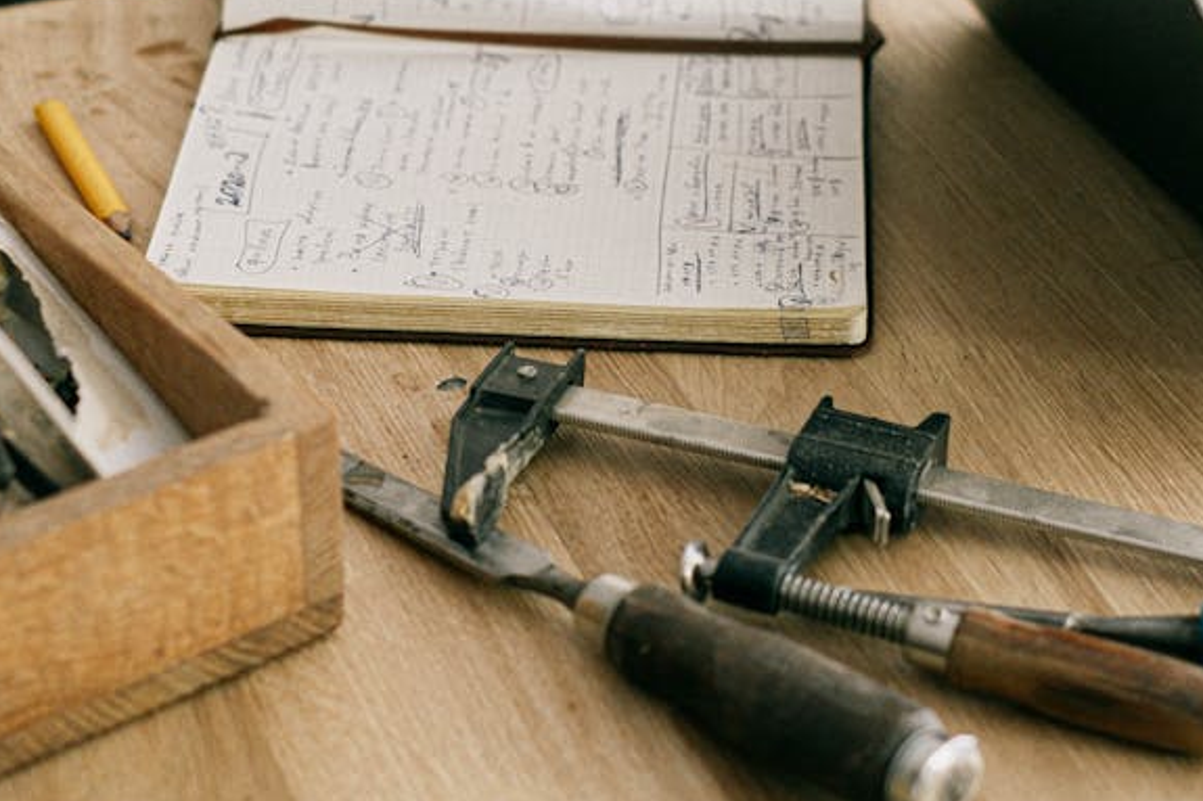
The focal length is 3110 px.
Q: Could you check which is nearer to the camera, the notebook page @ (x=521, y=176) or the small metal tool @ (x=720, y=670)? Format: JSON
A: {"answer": "small metal tool"}
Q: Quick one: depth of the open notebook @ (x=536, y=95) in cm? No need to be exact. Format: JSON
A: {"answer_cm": 99}
